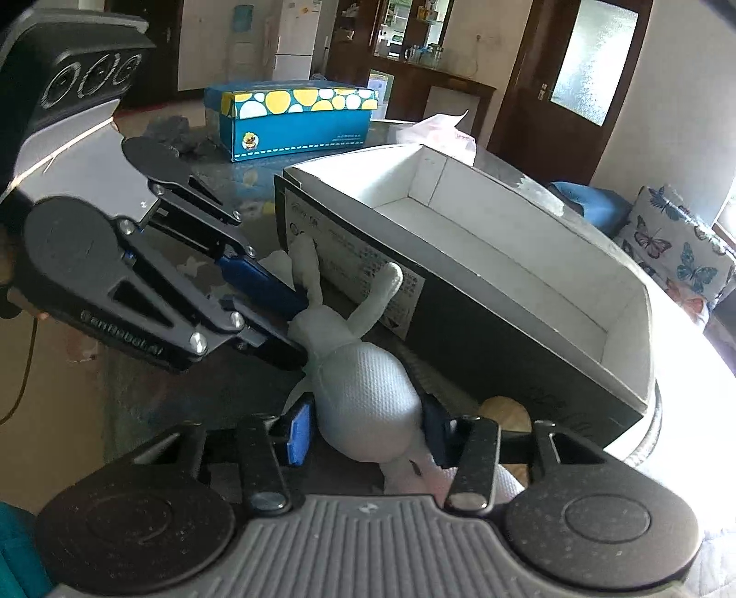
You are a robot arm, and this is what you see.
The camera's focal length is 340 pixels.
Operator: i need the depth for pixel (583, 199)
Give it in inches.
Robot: 42.4 in
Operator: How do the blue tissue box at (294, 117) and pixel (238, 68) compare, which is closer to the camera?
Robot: the blue tissue box at (294, 117)
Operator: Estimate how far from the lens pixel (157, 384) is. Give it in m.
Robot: 0.172 m
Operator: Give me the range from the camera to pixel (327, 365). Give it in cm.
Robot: 14.3 cm
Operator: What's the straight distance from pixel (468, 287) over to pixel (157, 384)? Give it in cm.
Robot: 18.5 cm
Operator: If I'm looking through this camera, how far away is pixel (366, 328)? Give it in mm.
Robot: 179 mm
